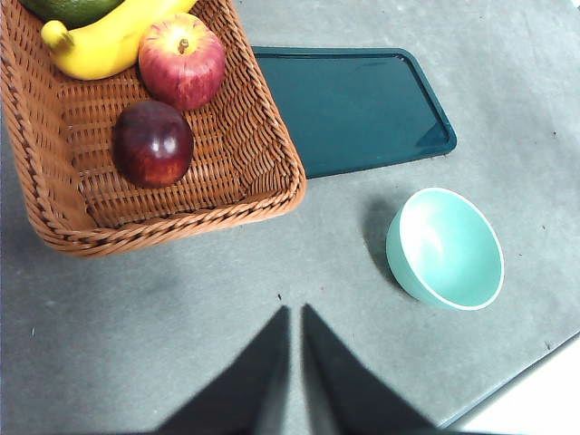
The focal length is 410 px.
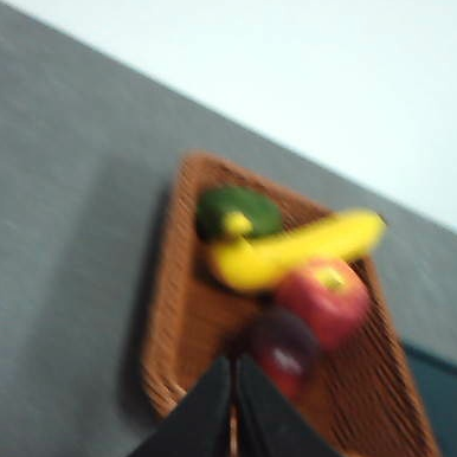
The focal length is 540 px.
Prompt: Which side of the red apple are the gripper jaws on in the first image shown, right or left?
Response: right

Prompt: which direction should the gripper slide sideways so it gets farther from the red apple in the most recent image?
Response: left

